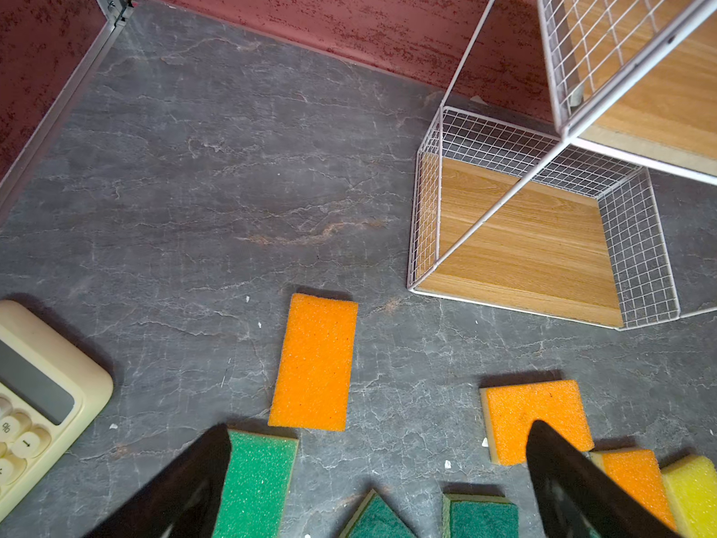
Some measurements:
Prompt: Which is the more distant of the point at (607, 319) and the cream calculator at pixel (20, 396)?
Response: the point at (607, 319)

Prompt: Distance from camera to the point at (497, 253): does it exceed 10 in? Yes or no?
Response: yes

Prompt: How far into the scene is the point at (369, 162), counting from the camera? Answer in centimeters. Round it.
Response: ~41 cm

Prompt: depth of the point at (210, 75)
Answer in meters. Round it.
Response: ~0.42 m

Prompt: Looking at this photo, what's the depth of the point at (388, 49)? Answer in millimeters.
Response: ~473 mm

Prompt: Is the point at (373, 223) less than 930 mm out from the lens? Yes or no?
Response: yes

